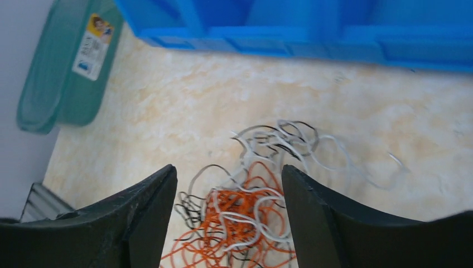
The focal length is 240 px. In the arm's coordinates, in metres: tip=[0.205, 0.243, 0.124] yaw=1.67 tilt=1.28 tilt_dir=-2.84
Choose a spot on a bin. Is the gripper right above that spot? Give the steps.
Bin: pixel (290, 33)
Where the gripper would land: (295, 189)
Offset right in the picture ≈ 0.031 m (as if seen from straight overhead; perspective puts the point's pixel left of the landing spot)
Offset up in the picture ≈ 0.126 m
Picture right, in the arm's axes = (cos(yaw), sin(yaw)) = (cos(1.67), sin(1.67)) = (-0.099, 0.995)
Picture up, in the arm's axes = (-sin(yaw), cos(yaw)) = (-0.995, -0.099)
Move = offset right * picture right + offset up * picture up = 0.031 * (-0.099, 0.995) + 0.126 * (-0.995, -0.099) = (-0.128, 0.018) m
Target = tip + move = (0.205, 0.243) + (-0.128, 0.018) = (0.077, 0.261) m
Distance to move = sqrt((-0.128)^2 + 0.018^2) = 0.129 m
Lined up (within 0.02 m)? 0.129 >= 0.02, so no
